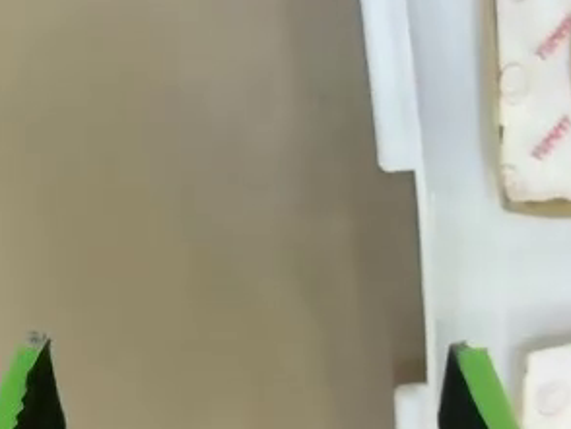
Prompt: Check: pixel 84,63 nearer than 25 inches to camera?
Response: Yes.

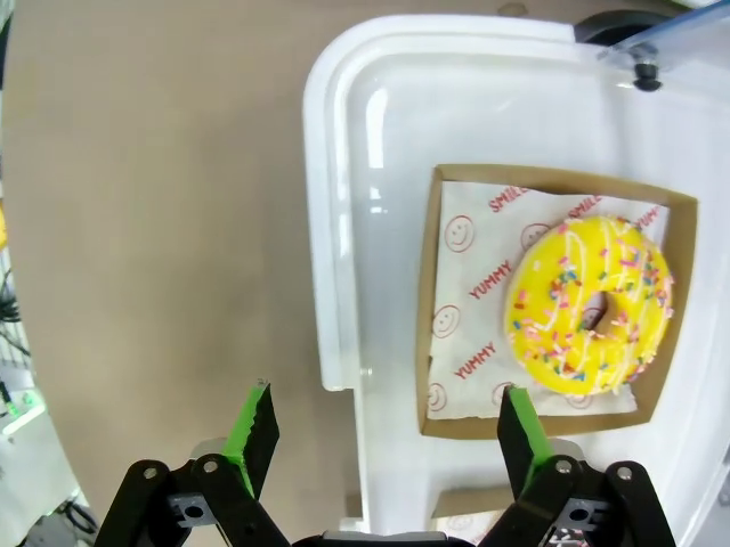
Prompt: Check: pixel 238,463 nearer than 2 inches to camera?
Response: No.

